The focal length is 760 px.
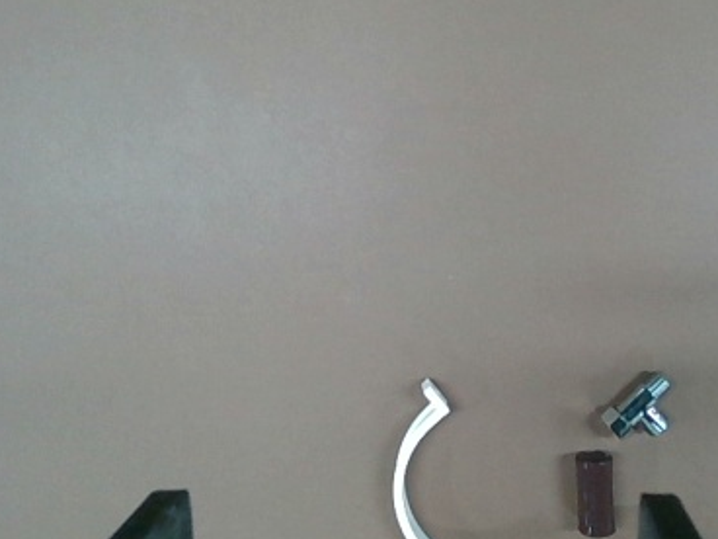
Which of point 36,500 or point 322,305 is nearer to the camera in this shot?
point 322,305

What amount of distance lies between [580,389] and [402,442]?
14.9cm

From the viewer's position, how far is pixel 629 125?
57.1 centimetres

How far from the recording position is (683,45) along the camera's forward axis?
1.841 feet

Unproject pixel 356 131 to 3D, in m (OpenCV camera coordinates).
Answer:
(-0.001, -0.108, 0.597)

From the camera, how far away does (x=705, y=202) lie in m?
0.569

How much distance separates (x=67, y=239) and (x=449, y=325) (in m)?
0.310

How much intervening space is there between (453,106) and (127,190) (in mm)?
265

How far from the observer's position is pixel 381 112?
0.594m

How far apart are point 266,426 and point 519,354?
211 millimetres

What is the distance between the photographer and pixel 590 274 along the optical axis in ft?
1.917

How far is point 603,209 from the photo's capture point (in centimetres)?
57.9

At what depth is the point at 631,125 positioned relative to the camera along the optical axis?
1.874ft

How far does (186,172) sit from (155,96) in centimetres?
6.4

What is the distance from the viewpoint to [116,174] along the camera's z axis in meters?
0.622

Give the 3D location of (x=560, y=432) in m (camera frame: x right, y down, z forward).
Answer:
(0.163, 0.131, 0.597)

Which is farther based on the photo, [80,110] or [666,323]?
[80,110]

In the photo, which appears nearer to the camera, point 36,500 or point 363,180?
point 363,180

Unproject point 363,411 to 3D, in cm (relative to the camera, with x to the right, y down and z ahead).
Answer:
(0.5, 11.3, 61.4)

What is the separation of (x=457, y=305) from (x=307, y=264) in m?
0.123

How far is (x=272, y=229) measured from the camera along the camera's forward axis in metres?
0.611
